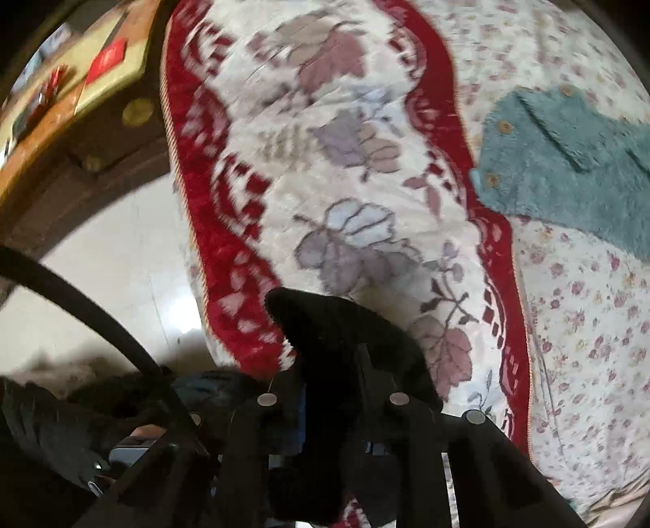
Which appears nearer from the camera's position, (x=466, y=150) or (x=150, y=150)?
(x=466, y=150)

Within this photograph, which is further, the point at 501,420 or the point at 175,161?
the point at 501,420

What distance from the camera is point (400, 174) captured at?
312 millimetres

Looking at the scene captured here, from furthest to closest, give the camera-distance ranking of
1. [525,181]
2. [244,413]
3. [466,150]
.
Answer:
[466,150] > [525,181] > [244,413]

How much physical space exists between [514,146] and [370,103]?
268 millimetres

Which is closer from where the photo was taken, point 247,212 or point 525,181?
point 247,212

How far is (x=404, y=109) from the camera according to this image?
0.338 meters

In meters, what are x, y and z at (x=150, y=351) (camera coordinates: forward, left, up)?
(0.611, 0.540, -0.192)

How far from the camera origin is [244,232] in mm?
263

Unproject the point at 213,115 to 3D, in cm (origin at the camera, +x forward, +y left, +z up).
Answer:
(25.4, 15.3, 23.2)

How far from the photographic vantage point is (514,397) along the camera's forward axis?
35.5cm

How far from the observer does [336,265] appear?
27.2cm

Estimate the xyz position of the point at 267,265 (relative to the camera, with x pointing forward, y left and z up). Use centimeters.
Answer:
(26.2, 6.3, 2.4)

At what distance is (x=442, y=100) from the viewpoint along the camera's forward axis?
1.100 ft

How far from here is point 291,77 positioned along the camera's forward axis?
0.832 feet

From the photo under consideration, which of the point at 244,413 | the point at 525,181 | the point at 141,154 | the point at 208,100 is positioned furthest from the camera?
the point at 141,154

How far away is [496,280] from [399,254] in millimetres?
224

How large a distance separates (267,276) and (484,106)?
1.626ft

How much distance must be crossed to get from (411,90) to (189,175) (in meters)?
0.378

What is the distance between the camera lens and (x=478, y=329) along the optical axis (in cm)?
32.4

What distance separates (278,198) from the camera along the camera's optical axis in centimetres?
26.7

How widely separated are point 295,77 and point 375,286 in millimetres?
308
